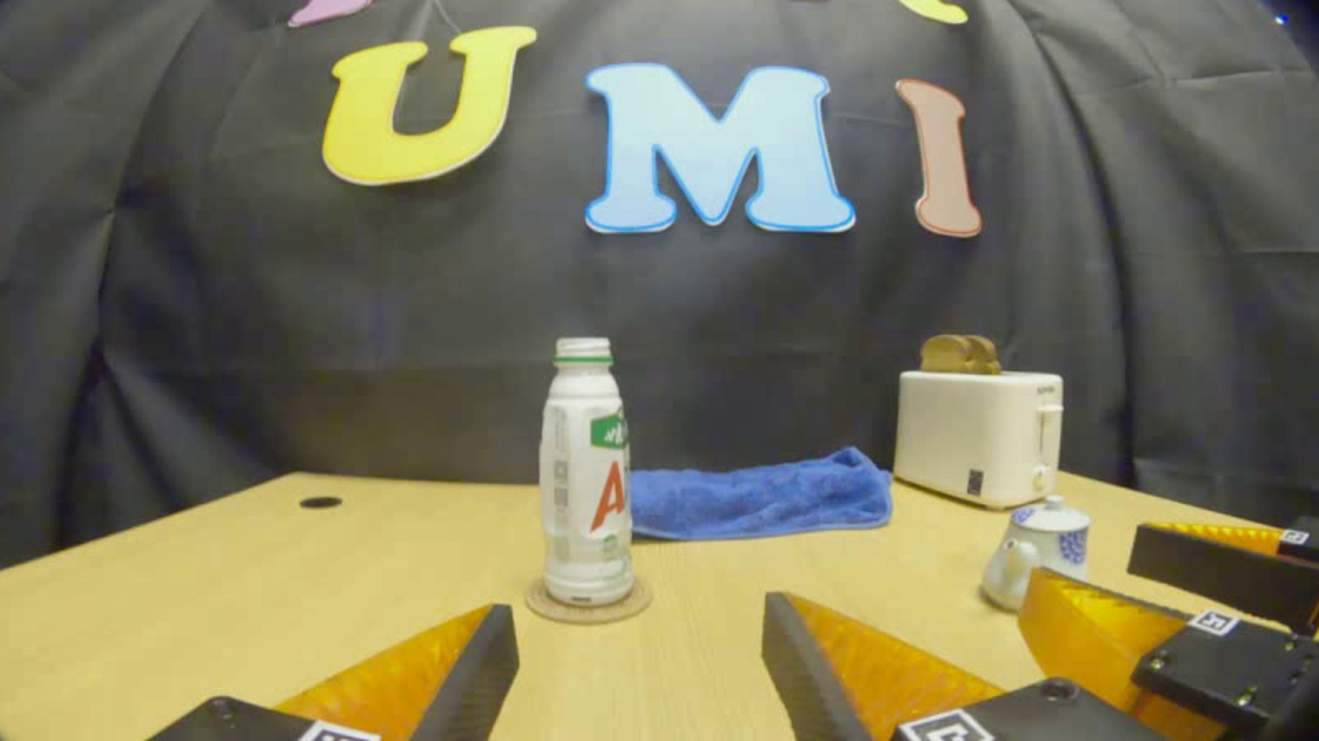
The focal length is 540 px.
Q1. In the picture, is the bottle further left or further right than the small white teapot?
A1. Left

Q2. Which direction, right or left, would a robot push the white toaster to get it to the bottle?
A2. Left

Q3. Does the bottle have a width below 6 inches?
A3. Yes

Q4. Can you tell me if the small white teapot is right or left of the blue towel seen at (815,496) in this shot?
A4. Right

